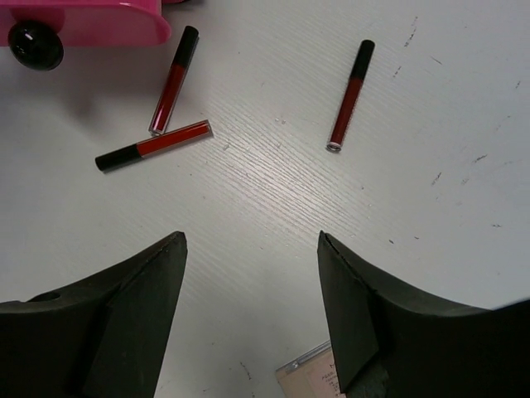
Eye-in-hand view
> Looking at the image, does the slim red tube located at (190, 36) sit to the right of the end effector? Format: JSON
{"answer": false}
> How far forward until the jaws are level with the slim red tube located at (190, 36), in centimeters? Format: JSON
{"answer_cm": 22}
